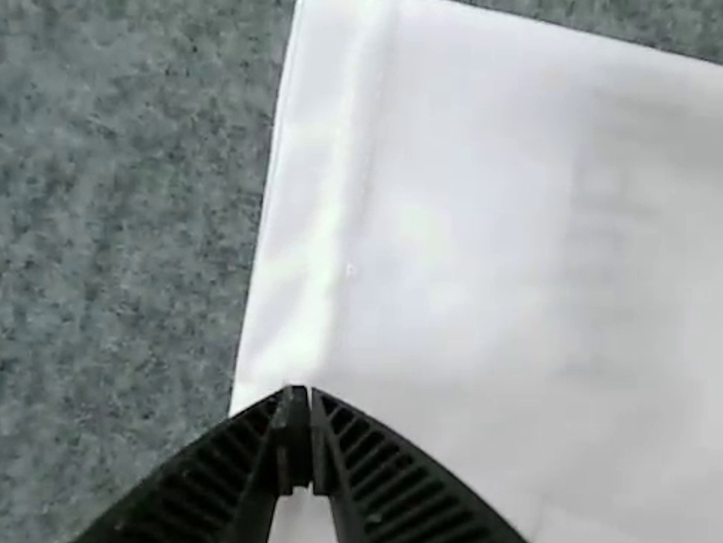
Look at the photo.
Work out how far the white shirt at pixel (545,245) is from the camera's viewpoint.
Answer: 0.145 meters
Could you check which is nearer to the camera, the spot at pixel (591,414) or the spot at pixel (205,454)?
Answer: the spot at pixel (205,454)
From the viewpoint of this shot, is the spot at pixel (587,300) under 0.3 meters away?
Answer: yes
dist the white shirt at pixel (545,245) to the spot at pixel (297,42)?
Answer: 0.067 meters
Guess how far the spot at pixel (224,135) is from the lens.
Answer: 0.137 meters
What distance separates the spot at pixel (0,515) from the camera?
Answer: 0.128 meters
